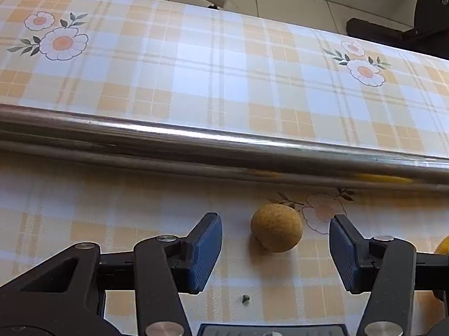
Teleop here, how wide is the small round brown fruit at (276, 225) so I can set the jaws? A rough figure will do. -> About 3 centimeters
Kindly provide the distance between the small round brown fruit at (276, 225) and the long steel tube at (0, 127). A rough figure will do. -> About 17 centimeters
